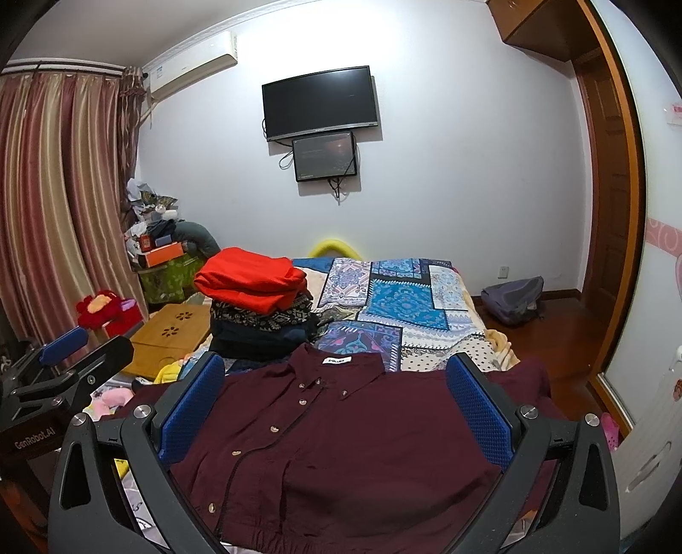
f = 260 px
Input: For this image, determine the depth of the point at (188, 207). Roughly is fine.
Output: It's roughly 185 centimetres from the lens.
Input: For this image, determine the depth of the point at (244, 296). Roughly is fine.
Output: It's roughly 54 centimetres from the lens.
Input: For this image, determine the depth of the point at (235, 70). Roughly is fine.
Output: It's roughly 138 centimetres from the lens.
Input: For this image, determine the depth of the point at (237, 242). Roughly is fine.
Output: It's roughly 190 centimetres from the lens.
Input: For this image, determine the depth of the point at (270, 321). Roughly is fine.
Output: It's roughly 58 centimetres from the lens.
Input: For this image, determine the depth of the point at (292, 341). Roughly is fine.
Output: It's roughly 59 centimetres from the lens.
